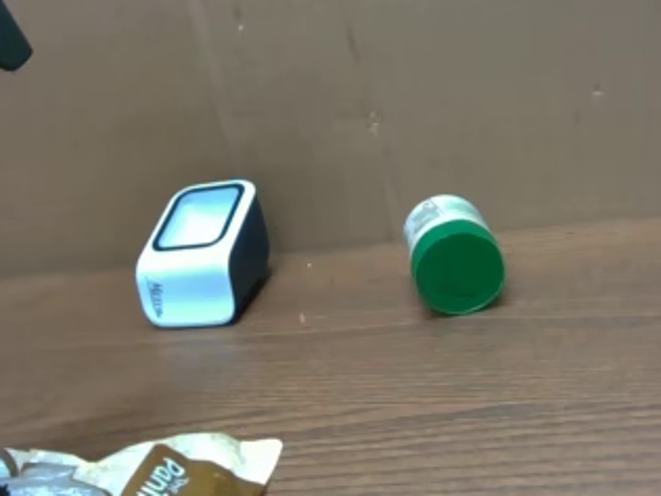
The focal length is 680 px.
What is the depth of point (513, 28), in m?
0.547
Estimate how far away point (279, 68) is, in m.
0.615
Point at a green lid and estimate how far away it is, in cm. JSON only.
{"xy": [454, 258], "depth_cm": 48.4}
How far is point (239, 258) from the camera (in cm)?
57.6
